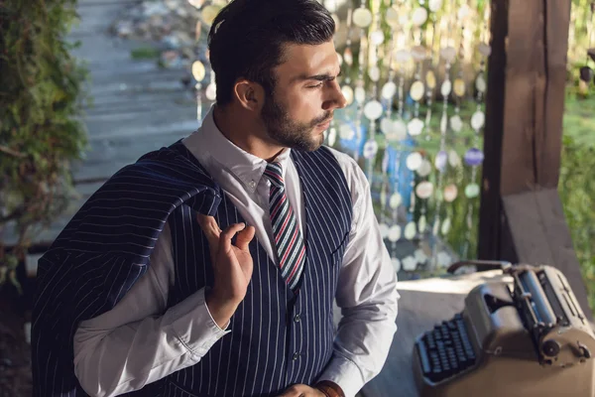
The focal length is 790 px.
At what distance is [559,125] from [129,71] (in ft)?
13.5

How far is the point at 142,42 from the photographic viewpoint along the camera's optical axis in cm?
649

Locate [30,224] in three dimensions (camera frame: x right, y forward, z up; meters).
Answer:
(-1.19, 3.54, -0.12)

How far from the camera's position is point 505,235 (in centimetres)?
256

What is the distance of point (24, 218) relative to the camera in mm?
3482

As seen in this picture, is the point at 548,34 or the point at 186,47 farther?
the point at 186,47

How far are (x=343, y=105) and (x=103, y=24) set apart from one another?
19.2 feet

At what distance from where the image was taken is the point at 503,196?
2.54 m

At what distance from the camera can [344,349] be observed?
1.60 metres

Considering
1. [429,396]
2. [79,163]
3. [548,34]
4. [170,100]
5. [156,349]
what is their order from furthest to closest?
[170,100]
[79,163]
[548,34]
[429,396]
[156,349]

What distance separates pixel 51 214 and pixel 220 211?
7.77 ft

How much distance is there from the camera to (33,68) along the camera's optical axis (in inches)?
123

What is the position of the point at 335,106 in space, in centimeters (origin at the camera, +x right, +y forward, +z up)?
(7, 139, 16)

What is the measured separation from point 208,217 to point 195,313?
16 centimetres

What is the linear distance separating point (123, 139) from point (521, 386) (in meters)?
3.74

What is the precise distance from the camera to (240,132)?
4.69 feet

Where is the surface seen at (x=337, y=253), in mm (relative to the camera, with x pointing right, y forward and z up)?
(77, 1514, -105)

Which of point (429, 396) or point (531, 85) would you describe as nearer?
point (429, 396)

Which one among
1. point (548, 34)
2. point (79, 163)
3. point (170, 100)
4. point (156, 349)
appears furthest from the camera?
point (170, 100)

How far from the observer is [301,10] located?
1.36 m

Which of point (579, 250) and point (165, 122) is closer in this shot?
point (579, 250)

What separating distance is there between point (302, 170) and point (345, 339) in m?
0.36

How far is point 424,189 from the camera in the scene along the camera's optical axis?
294 cm
